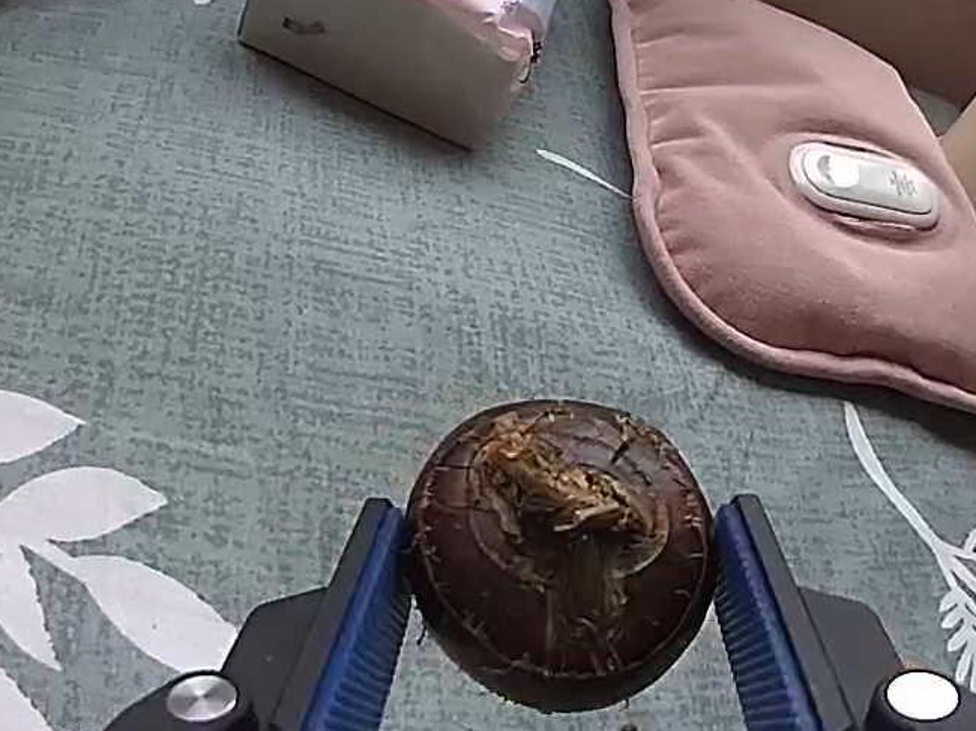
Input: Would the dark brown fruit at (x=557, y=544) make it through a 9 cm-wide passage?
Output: Yes.
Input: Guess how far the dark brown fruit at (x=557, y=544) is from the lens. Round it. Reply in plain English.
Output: I'd estimate 11 cm.
